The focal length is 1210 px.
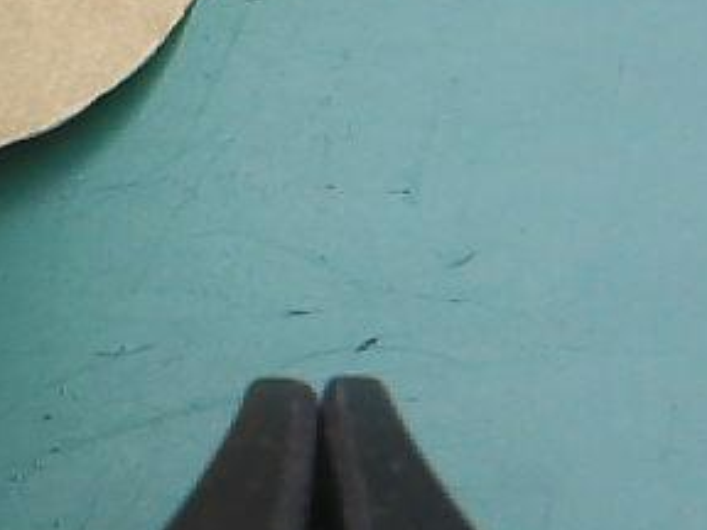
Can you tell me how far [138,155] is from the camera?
1.041 feet

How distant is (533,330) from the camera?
0.31 m

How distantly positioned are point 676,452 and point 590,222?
0.199ft

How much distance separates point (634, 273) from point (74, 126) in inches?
5.96

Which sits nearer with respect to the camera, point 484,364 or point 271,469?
point 271,469

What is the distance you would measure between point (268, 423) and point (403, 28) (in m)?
0.24

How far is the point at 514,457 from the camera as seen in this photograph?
30.4 centimetres

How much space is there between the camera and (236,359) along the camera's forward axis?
0.31 m

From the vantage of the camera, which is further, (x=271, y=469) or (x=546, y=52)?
(x=546, y=52)

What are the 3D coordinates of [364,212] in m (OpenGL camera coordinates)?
(0.003, 0.014, -0.317)

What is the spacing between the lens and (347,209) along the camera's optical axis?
0.32 m

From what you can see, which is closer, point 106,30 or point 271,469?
point 271,469

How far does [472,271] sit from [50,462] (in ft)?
0.38

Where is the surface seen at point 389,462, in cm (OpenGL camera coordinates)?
(0.3, -1.6, -10.2)

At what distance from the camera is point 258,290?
311 millimetres

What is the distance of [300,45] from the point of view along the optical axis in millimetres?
328

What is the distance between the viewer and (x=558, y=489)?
30.3cm

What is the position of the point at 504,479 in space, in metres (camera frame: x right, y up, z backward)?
(0.036, -0.052, -0.303)

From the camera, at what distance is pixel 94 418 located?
30.0cm

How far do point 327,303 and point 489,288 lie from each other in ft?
0.14

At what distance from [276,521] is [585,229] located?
0.784ft
